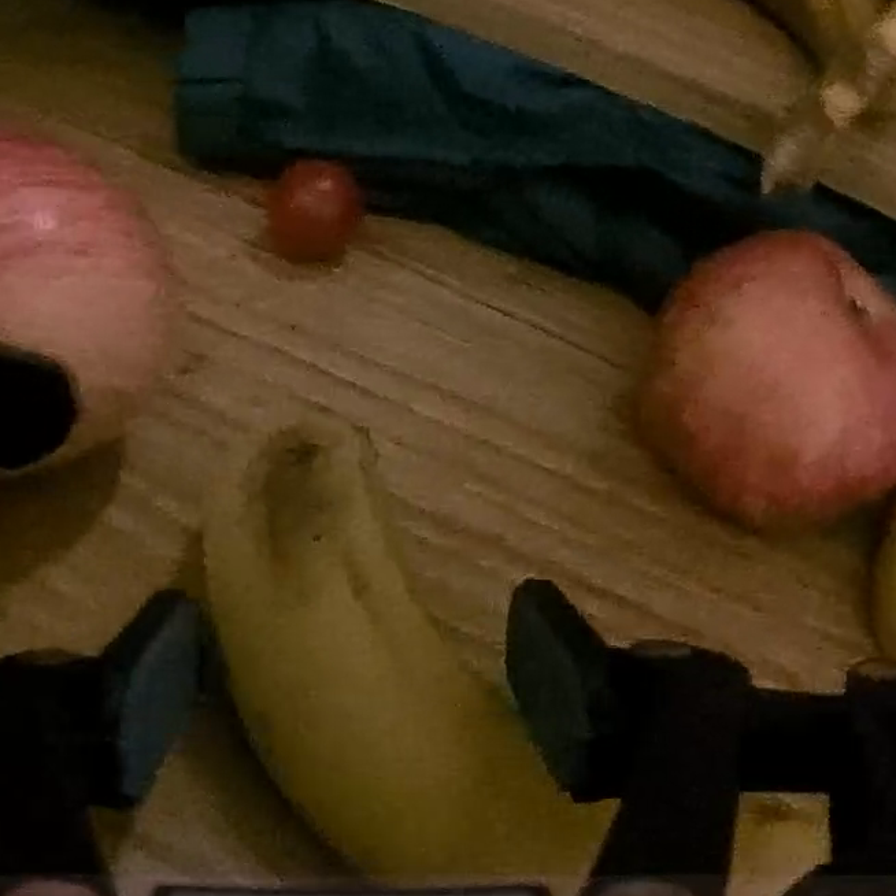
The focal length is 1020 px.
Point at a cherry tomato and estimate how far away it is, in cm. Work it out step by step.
Pixel: (313, 213)
Edges: (315, 160), (315, 260)
Apparent size = 260 - 160 = 100 px
True size ≈ 2.5 cm
Distance from the camera = focal length * true size / apparent size = 1020 * 2.5 / 100 = 25.5 cm
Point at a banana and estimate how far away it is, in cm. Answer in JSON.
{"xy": [381, 737], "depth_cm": 12.4}
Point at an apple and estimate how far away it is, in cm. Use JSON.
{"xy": [785, 397], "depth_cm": 18.8}
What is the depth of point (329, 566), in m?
0.14
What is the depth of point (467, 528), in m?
0.20
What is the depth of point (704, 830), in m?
0.07
